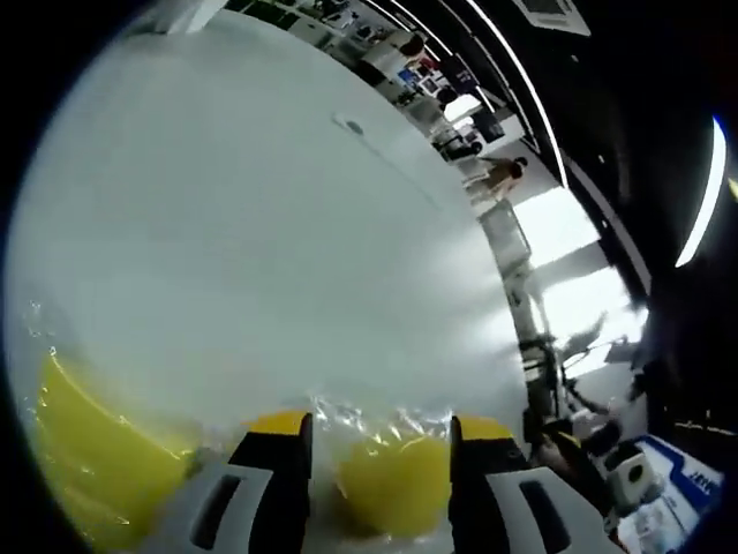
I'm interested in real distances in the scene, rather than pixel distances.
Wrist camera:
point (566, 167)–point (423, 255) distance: 5.315 metres.
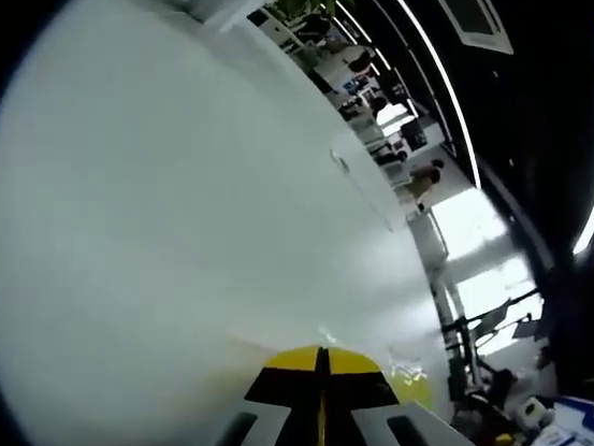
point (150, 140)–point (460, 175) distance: 6.194 metres.
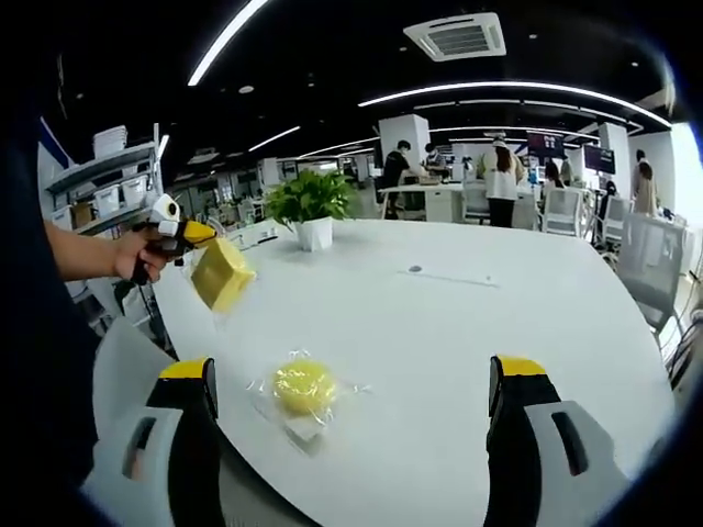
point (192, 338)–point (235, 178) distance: 6.354 metres.
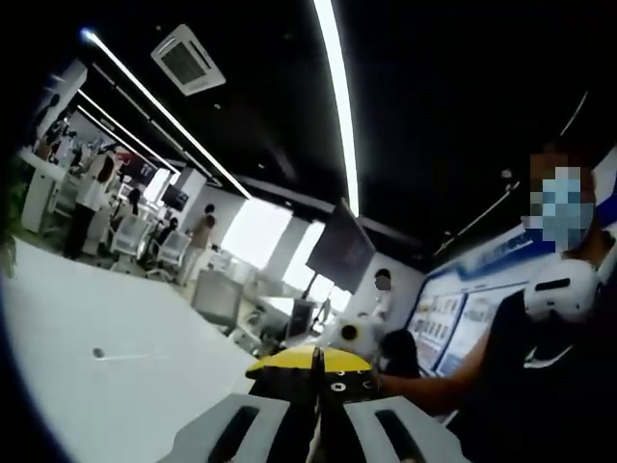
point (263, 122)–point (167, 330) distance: 2.816 metres.
